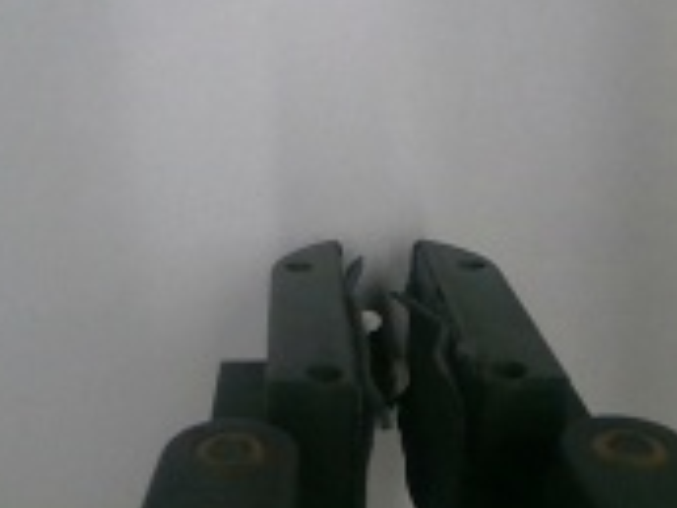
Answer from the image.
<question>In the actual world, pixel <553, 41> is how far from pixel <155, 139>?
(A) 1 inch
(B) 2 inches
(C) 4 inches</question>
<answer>B</answer>
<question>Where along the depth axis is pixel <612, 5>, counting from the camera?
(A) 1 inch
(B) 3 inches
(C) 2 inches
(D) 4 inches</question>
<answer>D</answer>
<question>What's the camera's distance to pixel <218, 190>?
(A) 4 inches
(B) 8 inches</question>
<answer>A</answer>
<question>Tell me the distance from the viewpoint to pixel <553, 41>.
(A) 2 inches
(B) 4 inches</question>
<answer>B</answer>
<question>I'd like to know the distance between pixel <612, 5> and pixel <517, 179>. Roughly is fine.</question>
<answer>1 inch</answer>
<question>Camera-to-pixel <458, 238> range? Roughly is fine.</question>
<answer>4 inches</answer>
